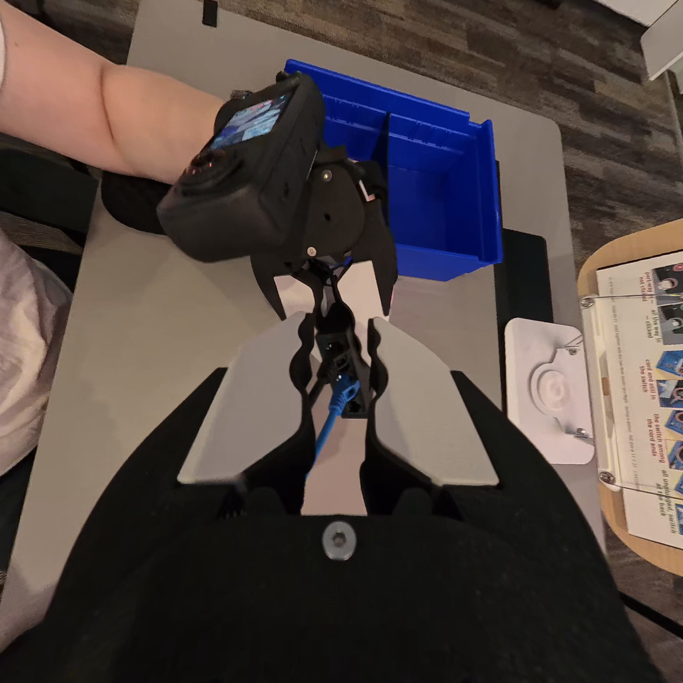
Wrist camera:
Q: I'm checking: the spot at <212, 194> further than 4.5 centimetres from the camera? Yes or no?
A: Yes.
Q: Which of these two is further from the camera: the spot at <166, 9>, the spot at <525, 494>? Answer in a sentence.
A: Comparing the spot at <166, 9> with the spot at <525, 494>, the object at greater depth is the spot at <166, 9>.
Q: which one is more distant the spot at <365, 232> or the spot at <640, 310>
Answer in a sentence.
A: For the spot at <365, 232> versus the spot at <640, 310>, the deeper object is the spot at <640, 310>.
